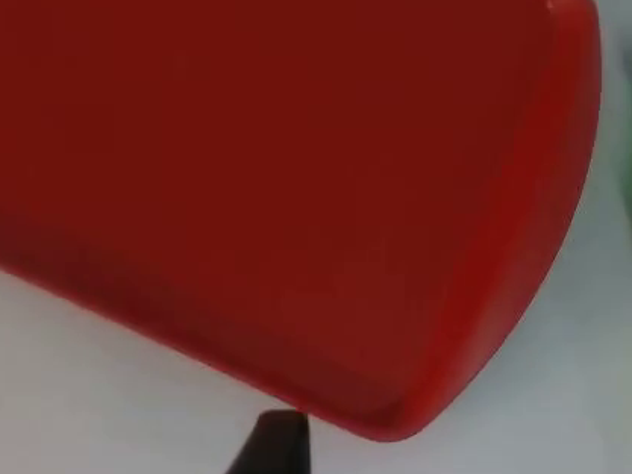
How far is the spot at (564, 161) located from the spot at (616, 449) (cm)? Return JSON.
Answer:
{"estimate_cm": 14}
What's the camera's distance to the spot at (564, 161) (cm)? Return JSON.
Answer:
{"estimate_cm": 44}
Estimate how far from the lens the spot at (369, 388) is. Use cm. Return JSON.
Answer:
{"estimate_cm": 42}
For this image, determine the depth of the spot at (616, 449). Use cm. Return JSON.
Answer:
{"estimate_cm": 44}
